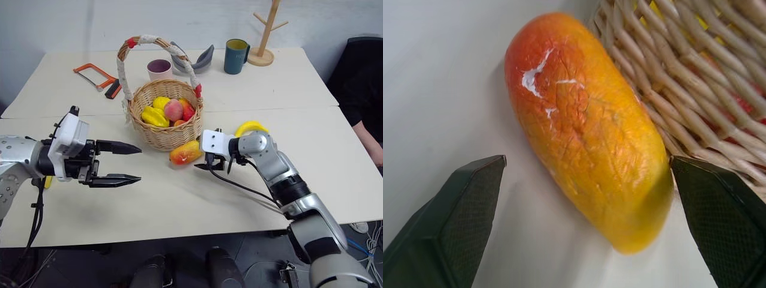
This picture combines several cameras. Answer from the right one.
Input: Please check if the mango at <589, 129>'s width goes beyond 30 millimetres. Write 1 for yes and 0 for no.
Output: 1
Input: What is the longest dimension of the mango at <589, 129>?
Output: That's around 10.2 centimetres.
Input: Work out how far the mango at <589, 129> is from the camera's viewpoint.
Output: 8.6 centimetres, roughly.
